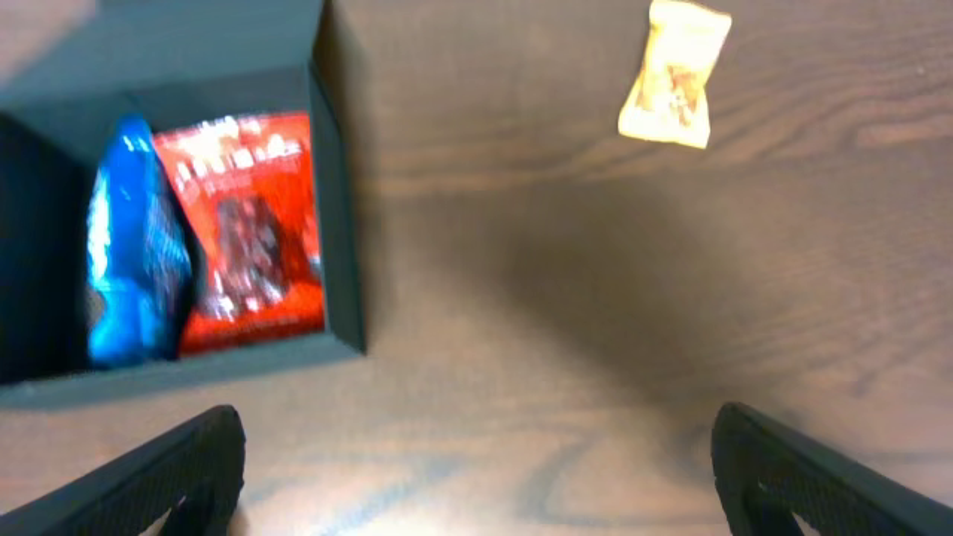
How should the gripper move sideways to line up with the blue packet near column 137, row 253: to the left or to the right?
left
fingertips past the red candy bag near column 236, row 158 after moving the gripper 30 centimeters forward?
yes
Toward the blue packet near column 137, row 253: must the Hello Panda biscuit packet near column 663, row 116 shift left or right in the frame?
left
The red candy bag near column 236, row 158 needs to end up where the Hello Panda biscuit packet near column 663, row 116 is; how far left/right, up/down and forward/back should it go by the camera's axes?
right by 30.6 centimeters, up by 4.2 centimeters, forward by 4.6 centimeters
